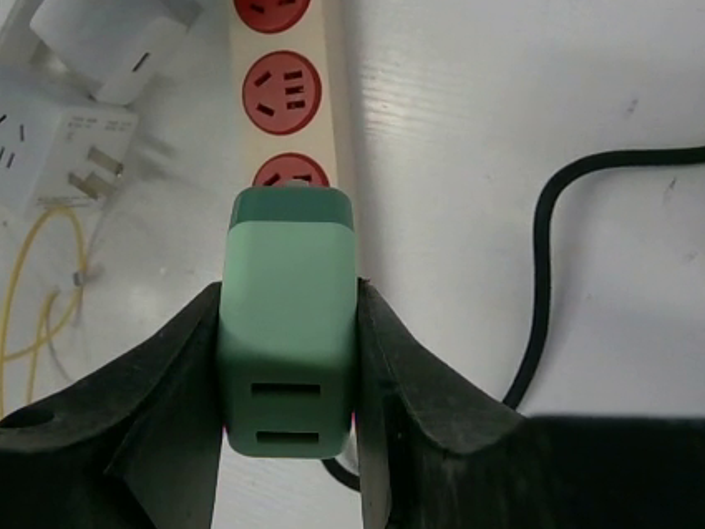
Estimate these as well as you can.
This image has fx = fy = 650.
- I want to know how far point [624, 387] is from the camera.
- about 28.9 cm
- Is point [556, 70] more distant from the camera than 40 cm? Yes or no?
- no
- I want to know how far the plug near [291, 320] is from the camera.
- about 12.1 cm
